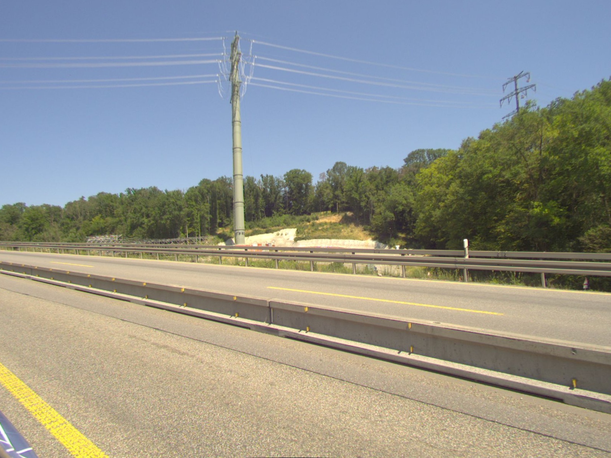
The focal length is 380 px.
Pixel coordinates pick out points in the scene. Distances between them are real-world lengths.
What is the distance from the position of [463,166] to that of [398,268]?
56440mm

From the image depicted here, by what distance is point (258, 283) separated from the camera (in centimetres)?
1173

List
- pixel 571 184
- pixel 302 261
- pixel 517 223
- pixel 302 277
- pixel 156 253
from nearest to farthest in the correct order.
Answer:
pixel 302 277, pixel 302 261, pixel 156 253, pixel 571 184, pixel 517 223

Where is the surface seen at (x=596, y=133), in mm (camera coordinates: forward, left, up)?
(42184, -31524, 10031)

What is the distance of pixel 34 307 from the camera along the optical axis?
7.96 metres

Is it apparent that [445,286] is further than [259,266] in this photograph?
No

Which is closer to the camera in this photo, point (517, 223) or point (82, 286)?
point (82, 286)

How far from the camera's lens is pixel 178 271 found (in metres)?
15.5

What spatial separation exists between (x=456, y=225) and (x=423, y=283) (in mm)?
58659

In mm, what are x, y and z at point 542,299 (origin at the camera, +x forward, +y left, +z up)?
(8256, -5037, -1463)

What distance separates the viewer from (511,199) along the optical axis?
6103cm

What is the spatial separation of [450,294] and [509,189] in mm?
53102

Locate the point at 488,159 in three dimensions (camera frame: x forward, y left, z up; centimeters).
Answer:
(5565, -2635, 978)

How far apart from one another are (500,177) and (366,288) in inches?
2062

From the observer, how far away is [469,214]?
58.5 metres

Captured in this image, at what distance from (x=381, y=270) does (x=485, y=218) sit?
155ft

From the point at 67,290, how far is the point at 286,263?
363 inches

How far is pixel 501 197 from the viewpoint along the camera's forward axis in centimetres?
6073

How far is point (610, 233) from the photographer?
39.8m

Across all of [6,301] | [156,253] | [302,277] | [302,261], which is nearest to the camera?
[6,301]

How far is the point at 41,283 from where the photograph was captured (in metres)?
12.2

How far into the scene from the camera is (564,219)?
46621 millimetres

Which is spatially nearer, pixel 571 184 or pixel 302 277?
pixel 302 277
